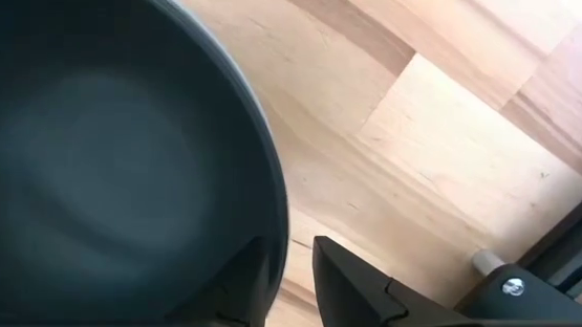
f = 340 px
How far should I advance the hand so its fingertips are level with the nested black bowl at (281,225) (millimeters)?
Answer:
About 17 mm along the axis.
